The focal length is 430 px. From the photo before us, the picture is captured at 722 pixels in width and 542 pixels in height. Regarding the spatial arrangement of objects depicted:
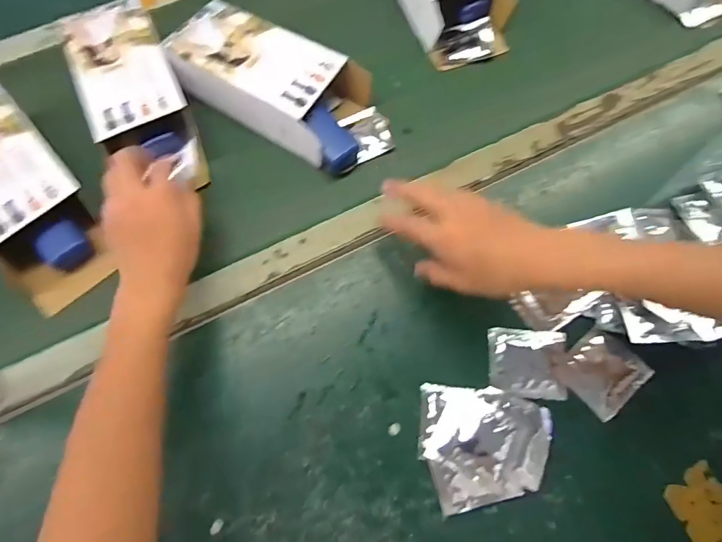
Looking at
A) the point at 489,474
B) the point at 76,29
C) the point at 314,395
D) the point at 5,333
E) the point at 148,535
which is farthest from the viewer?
the point at 5,333

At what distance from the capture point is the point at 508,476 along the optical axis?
0.37 m

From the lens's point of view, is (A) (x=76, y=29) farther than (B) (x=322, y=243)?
Yes

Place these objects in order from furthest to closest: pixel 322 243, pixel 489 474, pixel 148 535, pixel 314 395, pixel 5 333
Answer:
pixel 5 333 → pixel 322 243 → pixel 314 395 → pixel 489 474 → pixel 148 535

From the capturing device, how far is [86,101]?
47.3 cm

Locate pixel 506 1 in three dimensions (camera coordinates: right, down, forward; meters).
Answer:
(0.180, -0.333, 0.532)

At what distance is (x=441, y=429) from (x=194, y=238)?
28.7 cm

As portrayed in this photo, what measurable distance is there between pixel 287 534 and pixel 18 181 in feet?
1.40

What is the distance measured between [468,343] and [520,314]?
63mm

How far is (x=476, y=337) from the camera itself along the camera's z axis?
1.364 ft

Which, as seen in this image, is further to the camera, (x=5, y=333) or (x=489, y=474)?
(x=5, y=333)

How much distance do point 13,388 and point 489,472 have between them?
1.445ft

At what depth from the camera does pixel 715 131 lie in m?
0.49

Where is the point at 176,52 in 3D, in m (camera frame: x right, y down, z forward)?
(-0.207, -0.244, 0.484)

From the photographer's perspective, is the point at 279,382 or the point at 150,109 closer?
the point at 279,382

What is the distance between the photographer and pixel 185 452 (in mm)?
387

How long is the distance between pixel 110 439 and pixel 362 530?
0.21 m

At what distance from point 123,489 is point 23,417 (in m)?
0.23

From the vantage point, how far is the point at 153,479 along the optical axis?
0.988 feet

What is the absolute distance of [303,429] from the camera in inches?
15.62

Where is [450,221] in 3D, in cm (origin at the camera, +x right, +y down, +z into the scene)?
(7.8, -4.2, 37.2)

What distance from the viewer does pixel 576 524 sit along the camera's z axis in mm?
360

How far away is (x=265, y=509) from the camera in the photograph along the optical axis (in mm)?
371
